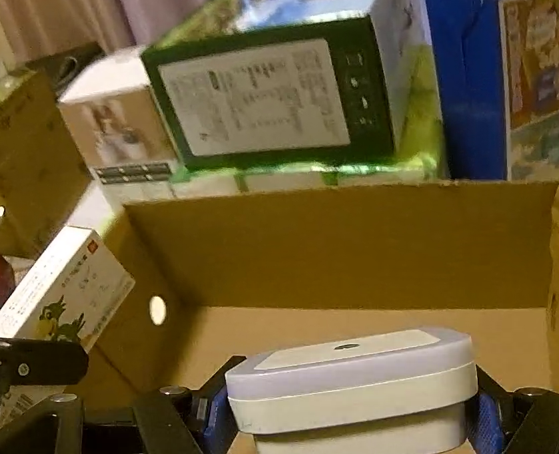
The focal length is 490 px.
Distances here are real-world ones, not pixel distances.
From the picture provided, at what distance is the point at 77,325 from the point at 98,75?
39.3 centimetres

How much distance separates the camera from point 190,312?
18.23 inches

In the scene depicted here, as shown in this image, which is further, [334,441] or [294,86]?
[294,86]

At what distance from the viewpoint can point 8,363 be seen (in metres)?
0.159

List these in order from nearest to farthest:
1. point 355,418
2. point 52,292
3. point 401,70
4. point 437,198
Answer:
point 355,418 → point 52,292 → point 437,198 → point 401,70

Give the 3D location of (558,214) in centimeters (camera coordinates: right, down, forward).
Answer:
(16.6, -0.9, 26.6)

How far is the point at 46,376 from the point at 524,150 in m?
0.377

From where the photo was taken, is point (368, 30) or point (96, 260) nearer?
point (96, 260)

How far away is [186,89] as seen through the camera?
1.344ft

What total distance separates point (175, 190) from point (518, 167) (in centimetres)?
31.7

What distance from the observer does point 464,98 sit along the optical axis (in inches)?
15.18

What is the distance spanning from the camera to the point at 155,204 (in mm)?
384

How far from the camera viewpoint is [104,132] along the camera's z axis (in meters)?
0.510

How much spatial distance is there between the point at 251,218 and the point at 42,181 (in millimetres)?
1109

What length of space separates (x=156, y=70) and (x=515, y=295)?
34.7 cm

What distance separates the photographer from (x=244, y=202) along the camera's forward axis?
357 millimetres

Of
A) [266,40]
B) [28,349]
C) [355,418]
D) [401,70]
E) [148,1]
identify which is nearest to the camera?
[355,418]

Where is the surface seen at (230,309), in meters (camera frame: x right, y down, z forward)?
(-0.045, 0.075, 0.451)

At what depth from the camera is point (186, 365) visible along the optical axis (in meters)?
0.420

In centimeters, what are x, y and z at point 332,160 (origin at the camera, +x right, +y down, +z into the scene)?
(4.4, -5.5, 41.3)

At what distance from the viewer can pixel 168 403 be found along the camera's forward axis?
0.307ft

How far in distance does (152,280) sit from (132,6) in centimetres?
133.3

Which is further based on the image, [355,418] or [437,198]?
[437,198]
